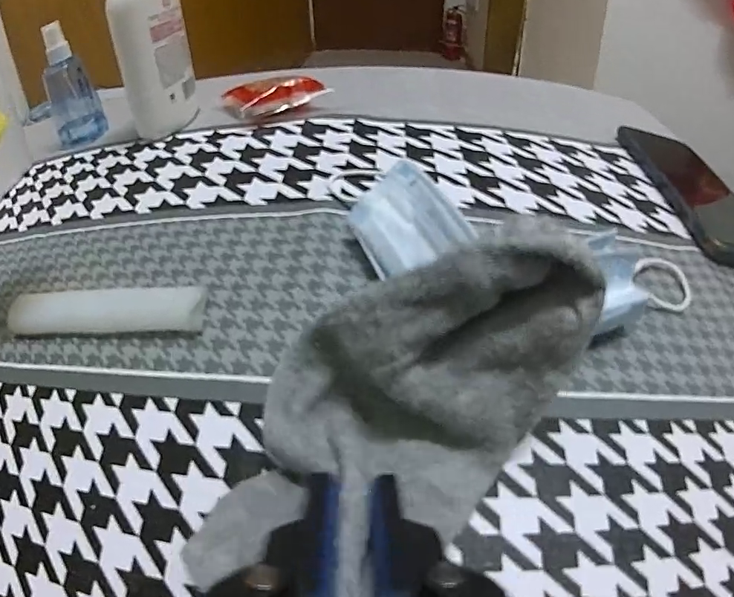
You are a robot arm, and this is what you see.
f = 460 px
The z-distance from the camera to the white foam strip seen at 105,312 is 7 inches.
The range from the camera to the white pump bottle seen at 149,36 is 11 inches.
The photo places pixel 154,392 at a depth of 6 inches.
